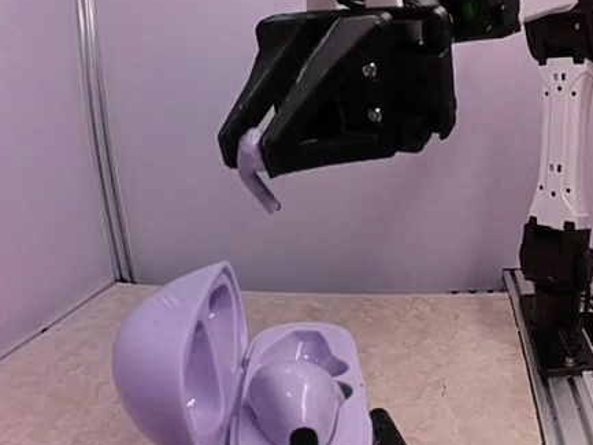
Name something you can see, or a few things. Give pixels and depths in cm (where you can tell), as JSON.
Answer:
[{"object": "case", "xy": [255, 408], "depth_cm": 7.0}, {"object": "metal rail", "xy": [584, 408], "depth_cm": 40.3}, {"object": "small pale earbud", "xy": [259, 173]}]

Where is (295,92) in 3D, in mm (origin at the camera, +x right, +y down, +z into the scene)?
(-1, -48, 175)

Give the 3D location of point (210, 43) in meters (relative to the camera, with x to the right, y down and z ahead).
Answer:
(-0.151, -0.310, 0.792)

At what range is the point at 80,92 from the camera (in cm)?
84.7

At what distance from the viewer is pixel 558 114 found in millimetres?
471

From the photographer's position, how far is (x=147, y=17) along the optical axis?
31.83 inches

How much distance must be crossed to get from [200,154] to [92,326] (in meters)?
0.36

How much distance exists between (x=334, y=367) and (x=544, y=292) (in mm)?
529

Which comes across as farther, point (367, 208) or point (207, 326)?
point (367, 208)

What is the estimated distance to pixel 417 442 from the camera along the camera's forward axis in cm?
41.6

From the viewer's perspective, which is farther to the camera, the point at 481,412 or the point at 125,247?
the point at 125,247

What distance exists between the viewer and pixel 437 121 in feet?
0.71

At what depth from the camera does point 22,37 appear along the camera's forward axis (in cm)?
69.0

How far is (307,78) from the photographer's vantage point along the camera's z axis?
0.582 feet

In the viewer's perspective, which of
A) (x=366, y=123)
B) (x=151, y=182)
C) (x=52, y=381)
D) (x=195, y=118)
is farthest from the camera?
(x=151, y=182)

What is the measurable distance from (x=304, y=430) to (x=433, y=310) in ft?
2.12

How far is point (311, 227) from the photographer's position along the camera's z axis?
0.84 metres

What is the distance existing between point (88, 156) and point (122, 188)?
0.313 ft
